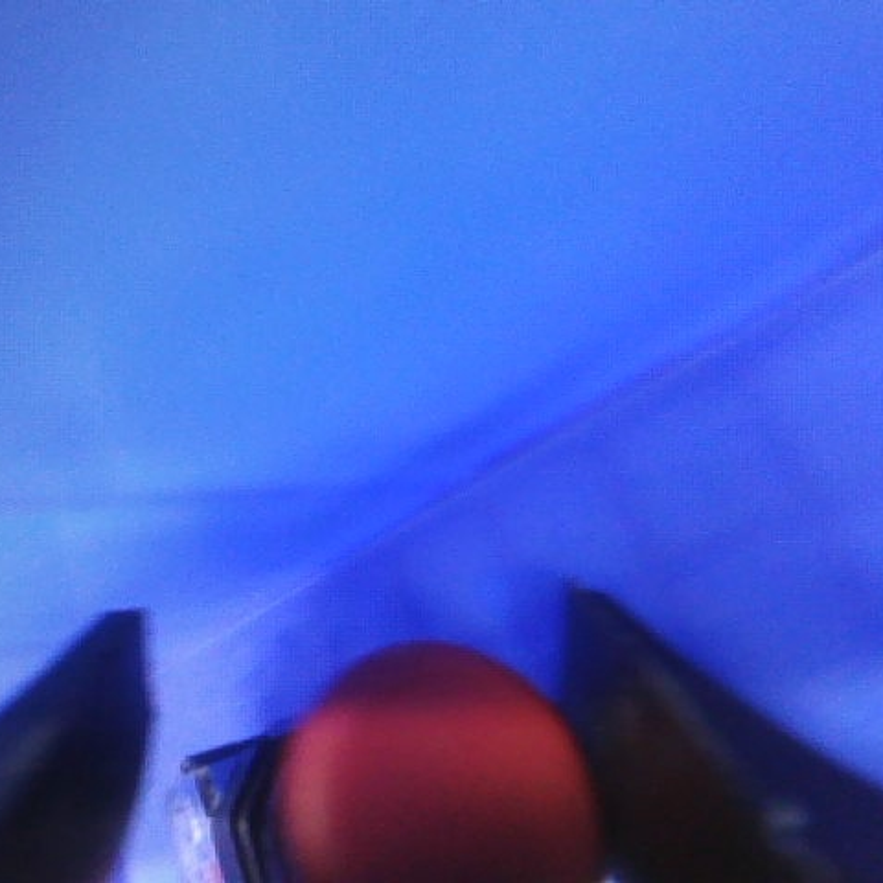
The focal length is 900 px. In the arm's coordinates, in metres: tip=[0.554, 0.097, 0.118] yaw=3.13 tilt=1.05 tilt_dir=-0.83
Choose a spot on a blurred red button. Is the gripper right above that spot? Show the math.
Blurred red button: at (433, 762)
Where the gripper would land: (361, 669)
Offset right in the image ~ 0.014 m
Offset up in the image ~ -0.011 m
Image right, in the arm's axes = (cos(yaw), sin(yaw)) = (cos(3.13), sin(3.13)) = (-1.000, 0.012)
Image up, in the arm's axes = (-sin(yaw), cos(yaw)) = (-0.012, -1.000)
Move = offset right * image right + offset up * image up = 0.014 * (-1.000, 0.012) + (-0.011) * (-0.012, -1.000) = (-0.014, 0.011) m
New position = tip + move = (0.554, 0.097) + (-0.014, 0.011) = (0.540, 0.108) m
Length of the move = sqrt((-0.014)**2 + 0.011**2) = 0.018 m
Lined up (within 0.02 m)? 0.018 < 0.02, so yes
